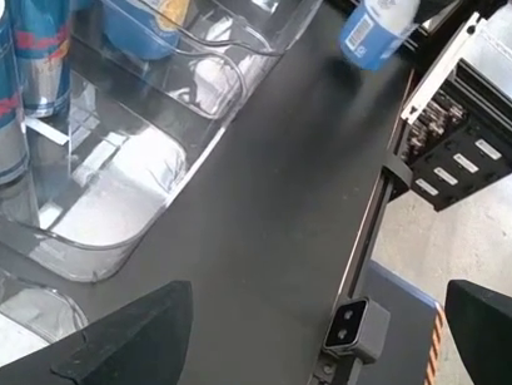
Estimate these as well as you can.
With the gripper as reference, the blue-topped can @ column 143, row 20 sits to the left.
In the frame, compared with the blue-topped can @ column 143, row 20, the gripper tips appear lower.
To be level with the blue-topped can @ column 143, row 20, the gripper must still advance 11.0 in.
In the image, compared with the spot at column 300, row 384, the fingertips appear higher.
